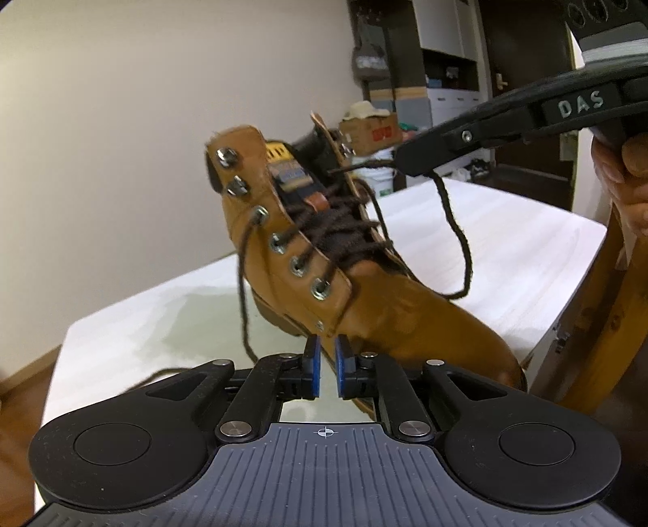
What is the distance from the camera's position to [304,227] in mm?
190

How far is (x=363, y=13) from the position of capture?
178.8 centimetres

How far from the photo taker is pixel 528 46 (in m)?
1.935

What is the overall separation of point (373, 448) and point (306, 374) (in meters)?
0.046

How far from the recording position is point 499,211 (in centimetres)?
46.6

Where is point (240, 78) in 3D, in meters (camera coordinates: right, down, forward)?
(-0.492, -1.116, 1.512)

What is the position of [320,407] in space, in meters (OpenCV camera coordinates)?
(-0.002, 0.107, 0.216)

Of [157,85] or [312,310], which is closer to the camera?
[312,310]

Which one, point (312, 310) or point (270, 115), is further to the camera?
point (270, 115)

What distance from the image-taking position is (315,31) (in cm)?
165.6

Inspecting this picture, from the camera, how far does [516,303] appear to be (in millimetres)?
271

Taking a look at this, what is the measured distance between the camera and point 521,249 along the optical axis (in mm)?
355

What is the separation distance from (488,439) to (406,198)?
569 mm

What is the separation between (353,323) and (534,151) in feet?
11.119

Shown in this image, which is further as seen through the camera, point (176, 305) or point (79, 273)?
point (79, 273)

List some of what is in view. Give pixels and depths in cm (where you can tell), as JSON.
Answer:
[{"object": "wooden chair", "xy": [608, 324]}, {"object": "tan leather boot", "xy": [388, 307], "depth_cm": 17.2}, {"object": "white table", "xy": [506, 251], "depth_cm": 35.9}]

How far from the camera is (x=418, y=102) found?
6.936 feet

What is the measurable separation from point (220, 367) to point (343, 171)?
17.0 cm
